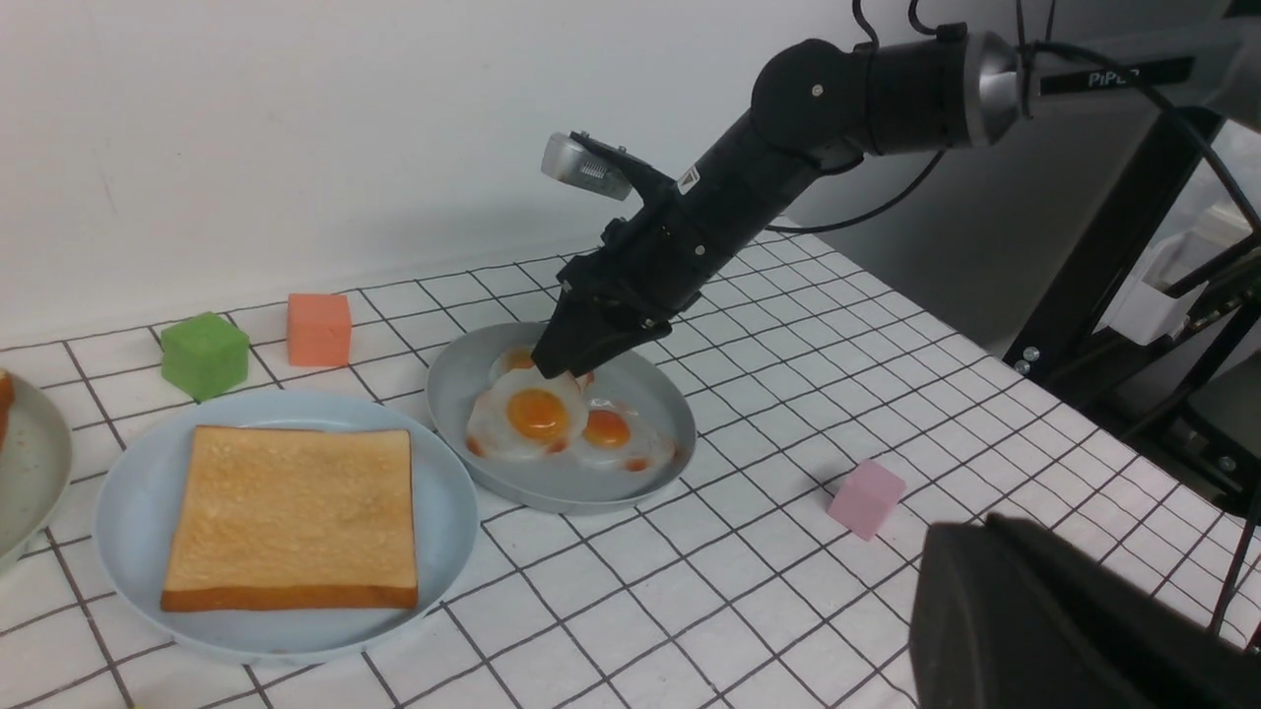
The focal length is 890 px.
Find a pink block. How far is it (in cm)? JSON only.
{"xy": [873, 488], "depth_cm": 64.2}
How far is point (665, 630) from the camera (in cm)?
51.6
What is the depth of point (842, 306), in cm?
97.4
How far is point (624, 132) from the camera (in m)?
0.830
